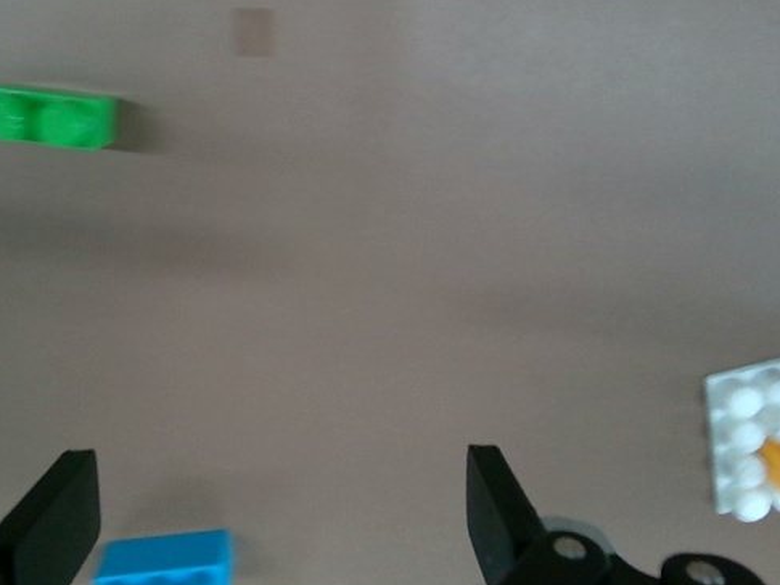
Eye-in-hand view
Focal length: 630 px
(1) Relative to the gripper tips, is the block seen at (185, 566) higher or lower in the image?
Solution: lower
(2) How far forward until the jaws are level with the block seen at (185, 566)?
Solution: 27.9 cm
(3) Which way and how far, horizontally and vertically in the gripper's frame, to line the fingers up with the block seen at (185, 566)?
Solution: 9.4 cm to the left / 21.9 cm down
